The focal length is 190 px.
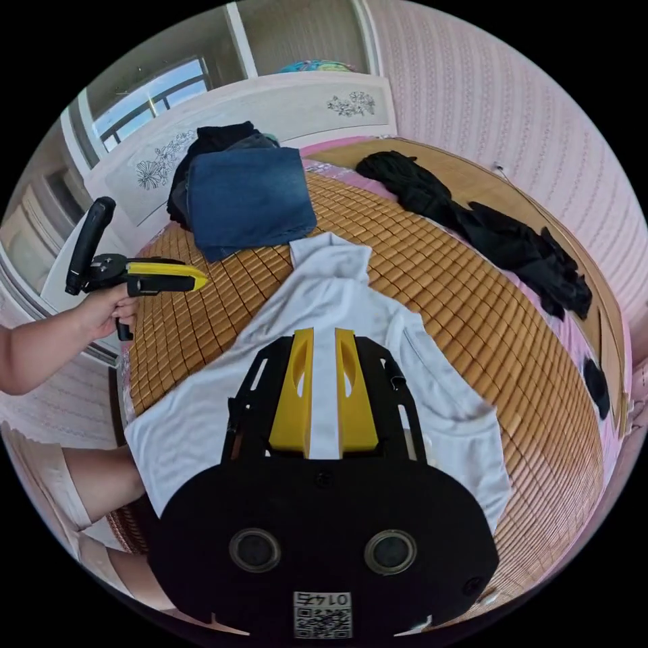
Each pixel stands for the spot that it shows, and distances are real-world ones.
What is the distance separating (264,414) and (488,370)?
0.36m

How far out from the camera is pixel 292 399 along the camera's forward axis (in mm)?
73

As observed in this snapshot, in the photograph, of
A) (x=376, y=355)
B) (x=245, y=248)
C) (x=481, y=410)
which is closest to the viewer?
(x=376, y=355)

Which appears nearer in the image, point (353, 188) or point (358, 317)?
point (358, 317)

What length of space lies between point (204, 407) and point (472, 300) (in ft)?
1.79

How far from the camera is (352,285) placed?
0.33 m

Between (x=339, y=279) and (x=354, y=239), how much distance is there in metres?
0.15

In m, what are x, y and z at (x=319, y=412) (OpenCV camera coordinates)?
(-0.009, 0.123, 0.262)

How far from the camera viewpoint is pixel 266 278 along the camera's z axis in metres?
0.38

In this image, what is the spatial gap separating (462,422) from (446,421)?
0.03 metres

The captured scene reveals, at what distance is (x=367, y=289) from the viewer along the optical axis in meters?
0.33

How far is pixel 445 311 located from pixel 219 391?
1.409ft

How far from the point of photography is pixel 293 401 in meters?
0.07

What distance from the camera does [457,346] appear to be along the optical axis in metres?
0.28

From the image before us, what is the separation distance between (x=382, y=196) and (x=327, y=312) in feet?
1.53

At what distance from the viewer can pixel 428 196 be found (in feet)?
1.43

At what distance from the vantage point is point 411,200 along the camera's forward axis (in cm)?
44.9

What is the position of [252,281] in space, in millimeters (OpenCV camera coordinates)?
(-160, -102, 386)

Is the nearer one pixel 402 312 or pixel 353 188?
pixel 402 312

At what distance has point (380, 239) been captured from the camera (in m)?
0.41

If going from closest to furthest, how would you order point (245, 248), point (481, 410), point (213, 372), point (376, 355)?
point (376, 355)
point (481, 410)
point (213, 372)
point (245, 248)

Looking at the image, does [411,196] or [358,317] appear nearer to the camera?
[358,317]

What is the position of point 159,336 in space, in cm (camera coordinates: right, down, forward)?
(-41.2, 1.9, 36.1)
